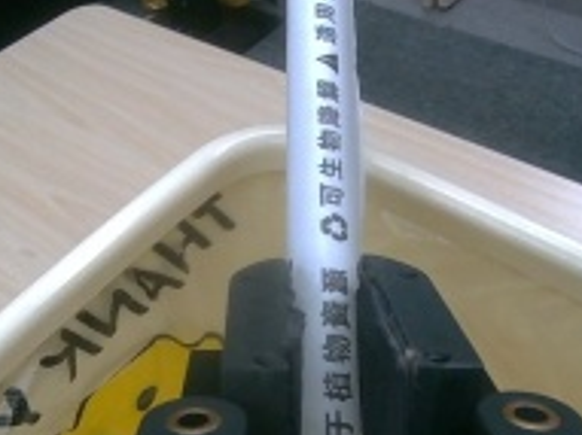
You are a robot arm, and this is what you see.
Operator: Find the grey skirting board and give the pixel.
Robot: I don't see the grey skirting board anywhere in the frame.
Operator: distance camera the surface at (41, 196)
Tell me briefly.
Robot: 15.0 inches.
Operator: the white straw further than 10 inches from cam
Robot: no
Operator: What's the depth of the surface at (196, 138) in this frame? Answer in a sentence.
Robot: I'd estimate 16.1 inches.
